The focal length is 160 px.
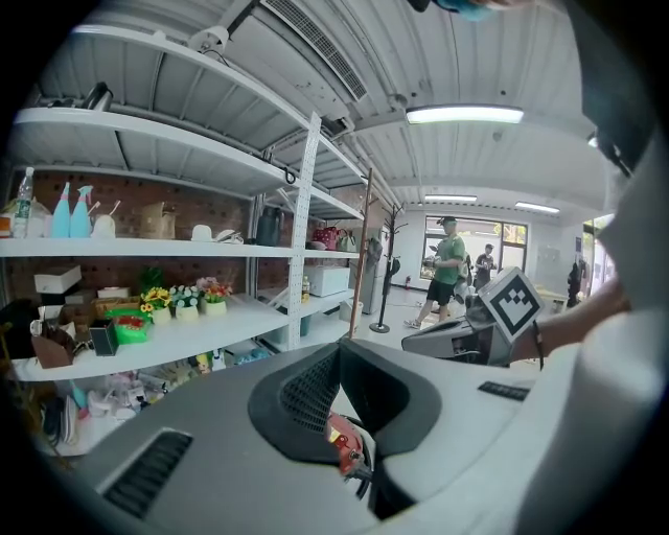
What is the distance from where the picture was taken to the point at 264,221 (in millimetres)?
800

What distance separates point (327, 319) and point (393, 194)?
10.209ft

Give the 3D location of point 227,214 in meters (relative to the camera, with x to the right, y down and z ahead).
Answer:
(-0.893, -0.428, 1.081)

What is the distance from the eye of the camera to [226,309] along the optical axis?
841 millimetres

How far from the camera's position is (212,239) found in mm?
634

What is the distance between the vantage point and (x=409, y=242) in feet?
16.662

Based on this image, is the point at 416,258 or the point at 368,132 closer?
the point at 368,132

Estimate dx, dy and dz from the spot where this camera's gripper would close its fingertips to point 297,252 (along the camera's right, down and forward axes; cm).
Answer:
(-26.1, -14.9, 83.9)

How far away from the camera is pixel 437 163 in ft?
7.811

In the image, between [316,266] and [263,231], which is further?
[316,266]

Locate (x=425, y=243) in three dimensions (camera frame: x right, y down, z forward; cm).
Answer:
(297.4, -81.5, 495.9)

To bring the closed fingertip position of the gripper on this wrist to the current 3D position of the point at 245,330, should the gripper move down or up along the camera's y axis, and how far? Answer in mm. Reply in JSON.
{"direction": "down", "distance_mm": 271}

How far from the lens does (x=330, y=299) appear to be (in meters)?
1.419

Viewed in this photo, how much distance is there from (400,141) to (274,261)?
2592 millimetres

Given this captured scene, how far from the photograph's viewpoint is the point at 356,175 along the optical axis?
1.459 metres

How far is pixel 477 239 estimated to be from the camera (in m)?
4.150

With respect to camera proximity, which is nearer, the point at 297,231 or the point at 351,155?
the point at 297,231

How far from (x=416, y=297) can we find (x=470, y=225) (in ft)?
10.212

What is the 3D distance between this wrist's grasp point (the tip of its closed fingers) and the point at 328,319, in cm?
194.3

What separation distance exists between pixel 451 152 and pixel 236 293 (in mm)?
3593

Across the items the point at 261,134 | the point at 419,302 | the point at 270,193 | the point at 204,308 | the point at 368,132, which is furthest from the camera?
the point at 419,302

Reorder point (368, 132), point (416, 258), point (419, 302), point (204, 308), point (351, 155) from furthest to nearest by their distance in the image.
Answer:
point (416, 258) → point (419, 302) → point (351, 155) → point (368, 132) → point (204, 308)

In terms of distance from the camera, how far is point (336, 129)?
160.4 centimetres

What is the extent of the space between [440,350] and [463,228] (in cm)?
594.8

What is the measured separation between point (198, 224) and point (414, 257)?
17.994ft

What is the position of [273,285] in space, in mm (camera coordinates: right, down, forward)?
(-691, 191, 1595)

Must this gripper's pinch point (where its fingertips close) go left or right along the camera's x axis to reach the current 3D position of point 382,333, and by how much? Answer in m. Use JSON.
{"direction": "right", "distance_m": 0.586}
